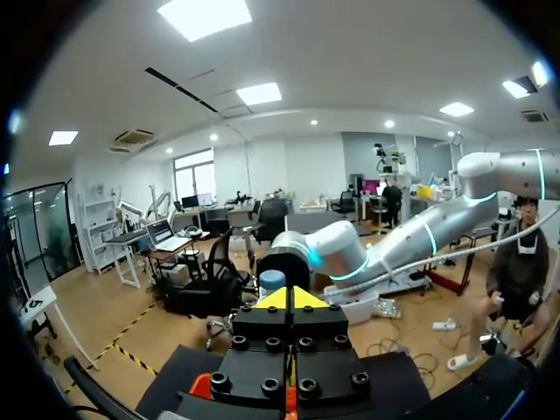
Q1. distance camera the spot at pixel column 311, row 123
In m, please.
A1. roughly 3.79 meters

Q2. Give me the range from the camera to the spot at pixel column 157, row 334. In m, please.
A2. roughly 1.19 meters

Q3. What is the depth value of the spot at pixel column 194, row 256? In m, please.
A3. roughly 2.10 meters

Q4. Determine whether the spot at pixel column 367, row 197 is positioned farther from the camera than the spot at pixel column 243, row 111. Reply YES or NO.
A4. YES

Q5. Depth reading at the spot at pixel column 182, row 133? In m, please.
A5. roughly 3.17 meters

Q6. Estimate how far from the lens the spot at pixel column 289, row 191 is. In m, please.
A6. roughly 4.89 meters

